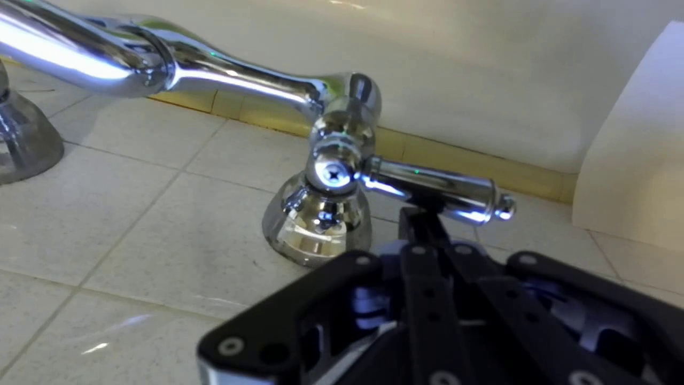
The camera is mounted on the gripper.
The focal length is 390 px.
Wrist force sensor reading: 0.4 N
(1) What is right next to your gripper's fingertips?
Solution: The shiny lever handle.
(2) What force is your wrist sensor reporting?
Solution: Your wrist sensor is reporting 0.4 N.
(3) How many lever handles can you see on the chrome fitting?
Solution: You can see one lever handle.
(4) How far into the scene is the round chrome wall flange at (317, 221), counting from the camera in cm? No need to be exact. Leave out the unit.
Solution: 23
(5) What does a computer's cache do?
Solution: A cache keeps recently or often used data close at hand so that it can be fetched faster.
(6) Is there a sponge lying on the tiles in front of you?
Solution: No, there isn't.
